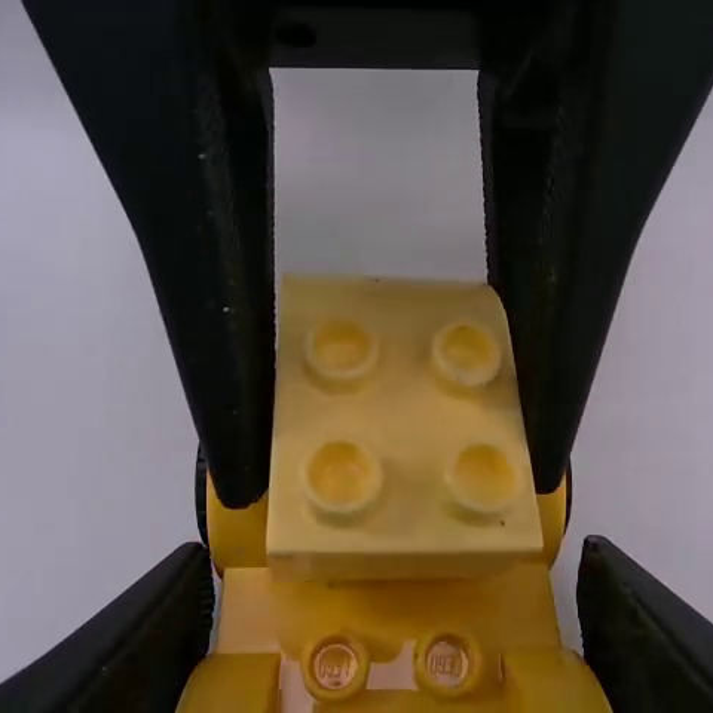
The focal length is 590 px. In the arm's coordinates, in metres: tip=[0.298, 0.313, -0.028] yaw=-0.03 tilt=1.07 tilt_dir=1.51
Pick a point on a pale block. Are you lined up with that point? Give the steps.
Pale block: at (403, 424)
Spot straight below the gripper: (393, 576)
Gap right in the image ≈ 0.000 m
Gap up in the image ≈ 0.010 m
Image right, in the arm's axes = (cos(yaw), sin(yaw)) = (cos(-0.03), sin(-0.03)) = (1.000, -0.030)
Image up, in the arm's axes = (-sin(yaw), cos(yaw)) = (0.030, 1.000)
Move = gap right * image right + gap up * image up = 0.000 * (1.000, -0.030) + 0.010 * (0.030, 1.000) = (0.000, 0.010) m
Goal = tip + move = (0.298, 0.313) + (0.000, 0.010) = (0.298, 0.323) m
Length of the move = sqrt(0.000^2 + 0.010^2) = 0.010 m
Lined up (within 0.02 m)? 0.010 < 0.02, so yes
